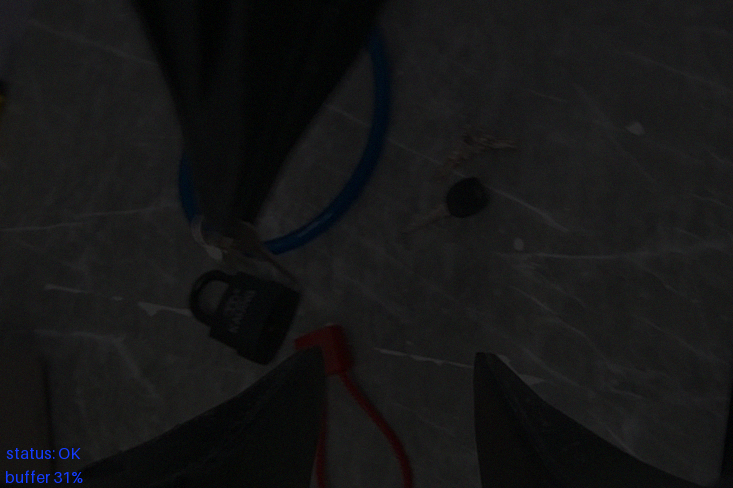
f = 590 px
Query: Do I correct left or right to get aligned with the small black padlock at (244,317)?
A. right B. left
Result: B. left
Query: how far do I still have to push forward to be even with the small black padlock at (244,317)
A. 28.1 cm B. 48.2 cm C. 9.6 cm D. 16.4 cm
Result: D. 16.4 cm
